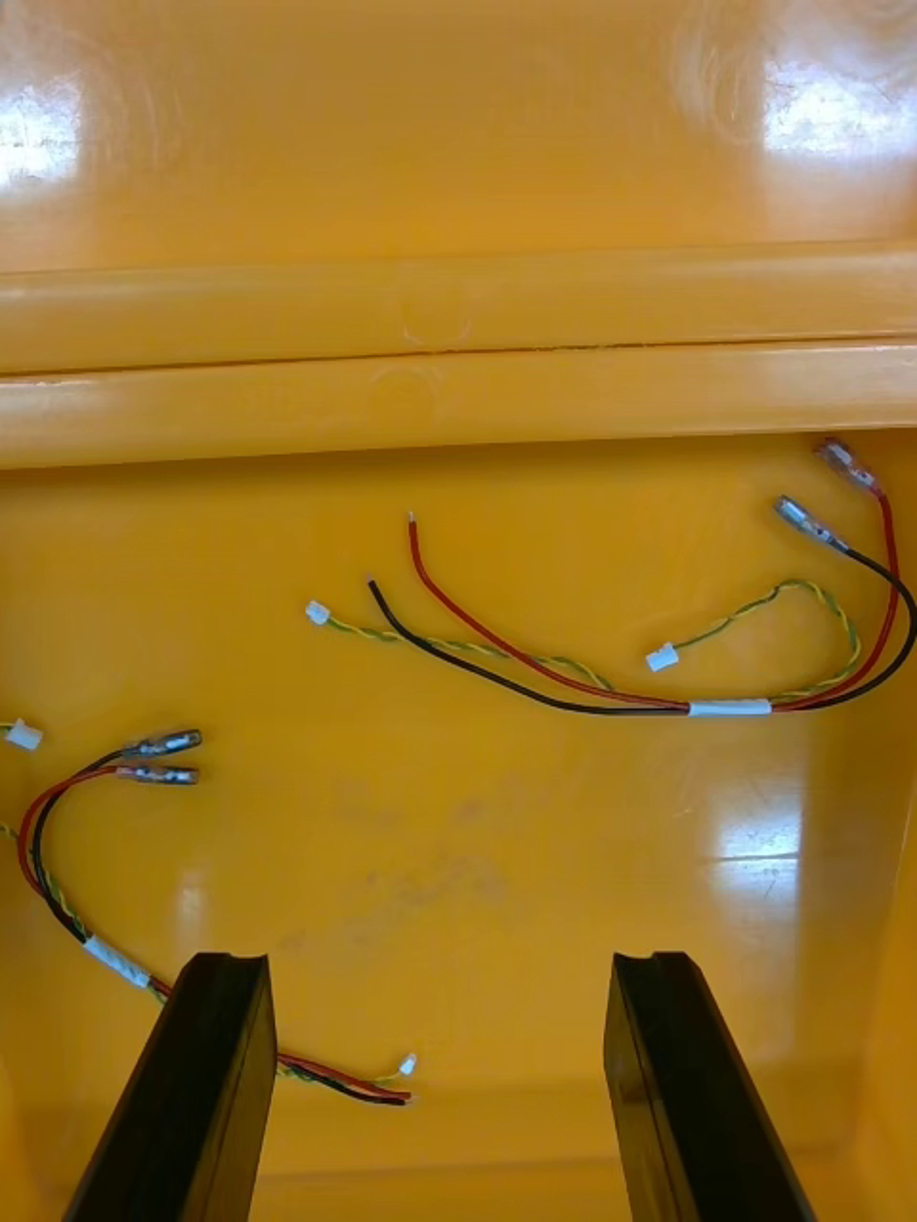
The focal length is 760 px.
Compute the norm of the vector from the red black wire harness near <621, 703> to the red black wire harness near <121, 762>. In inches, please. ~6 inches.
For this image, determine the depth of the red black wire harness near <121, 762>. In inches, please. ~9 inches.
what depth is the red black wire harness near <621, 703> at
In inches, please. ~9 inches.
